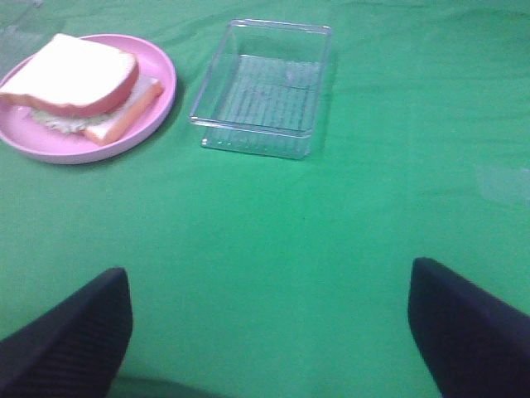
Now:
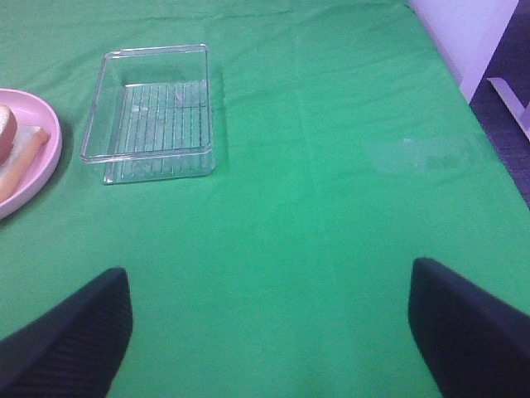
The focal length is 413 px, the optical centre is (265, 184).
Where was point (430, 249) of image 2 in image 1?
[522, 296]
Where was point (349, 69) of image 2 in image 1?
[476, 79]
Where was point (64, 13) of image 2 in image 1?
out of view
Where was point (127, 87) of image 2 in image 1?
[242, 57]
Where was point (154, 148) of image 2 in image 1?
[254, 121]
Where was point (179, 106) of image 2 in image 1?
[287, 85]
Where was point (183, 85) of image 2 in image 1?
[295, 65]
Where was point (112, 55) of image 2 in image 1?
[236, 22]
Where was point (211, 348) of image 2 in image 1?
[265, 329]
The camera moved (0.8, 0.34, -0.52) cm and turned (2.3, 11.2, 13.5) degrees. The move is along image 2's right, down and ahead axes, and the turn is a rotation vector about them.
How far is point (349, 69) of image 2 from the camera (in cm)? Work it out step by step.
Match in image 1: (476, 79)
Lens distortion: small
With the camera's turn undone = (476, 79) rotated by (-2.3, -11.2, -13.5) degrees = (356, 69)
Parallax in x = 356 - 349 = 7 px, too small to triangulate
Estimated depth ~ 58.1 cm
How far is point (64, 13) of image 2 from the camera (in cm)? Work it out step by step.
Match in image 1: out of view, so can't triangulate
Estimated depth ~ 67.9 cm
